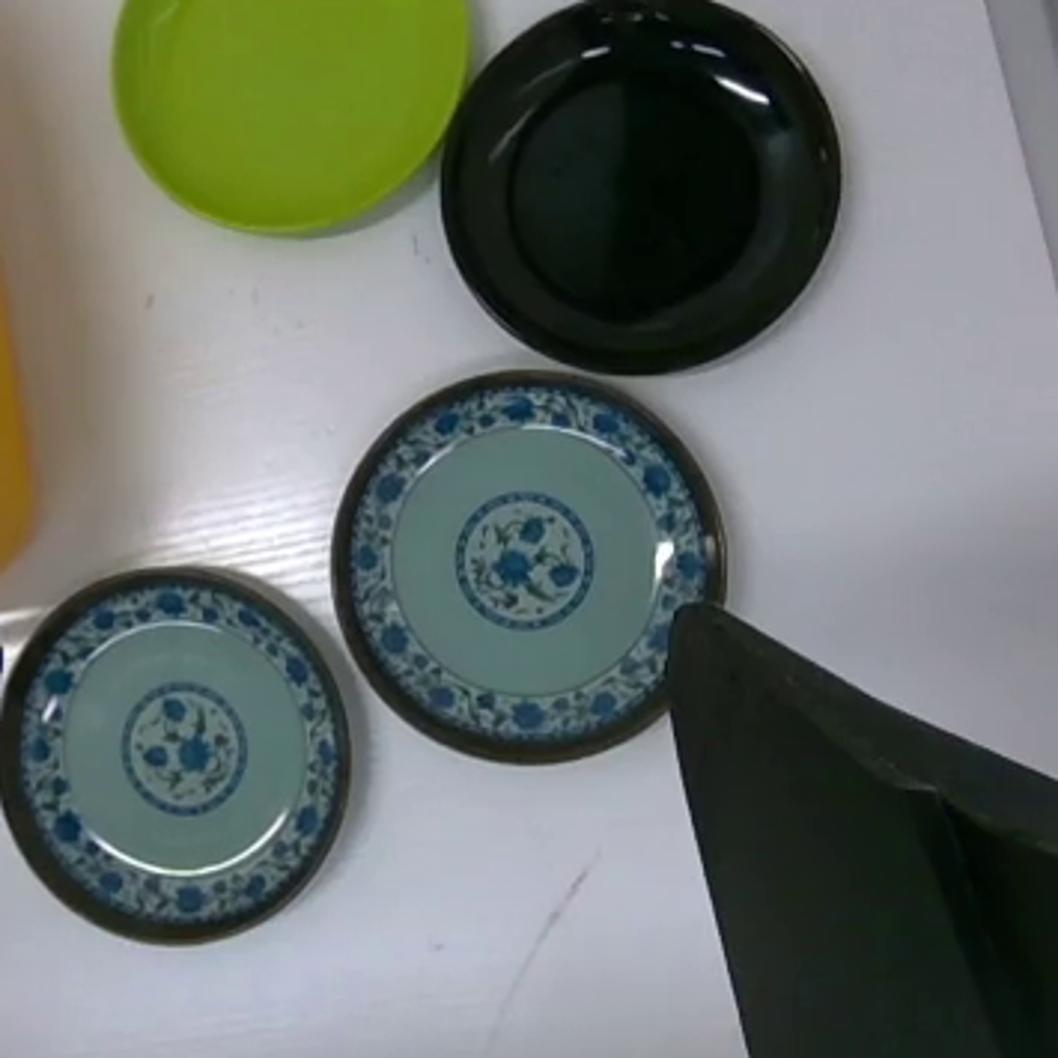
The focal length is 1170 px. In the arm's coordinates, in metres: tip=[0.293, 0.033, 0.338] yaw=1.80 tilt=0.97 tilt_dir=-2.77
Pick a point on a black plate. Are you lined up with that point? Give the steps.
Black plate: at (639, 192)
Spot straight below the gripper: (529, 592)
Gap right in the image ~ 0.045 m
Gap up in the image ~ 0.157 m
Image right, in the arm's axes = (cos(yaw), sin(yaw)) = (cos(1.80), sin(1.80)) = (-0.227, 0.974)
Image up, in the arm's axes = (-sin(yaw), cos(yaw)) = (-0.974, -0.227)
Move = gap right * image right + gap up * image up = 0.045 * (-0.227, 0.974) + 0.157 * (-0.974, -0.227) = (-0.163, 0.008) m
New position = tip + move = (0.293, 0.033) + (-0.163, 0.008) = (0.130, 0.041) m
Length of the move = sqrt((-0.163)**2 + 0.008**2) = 0.163 m
Lined up (within 0.02 m)? 0.163 >= 0.02, so no
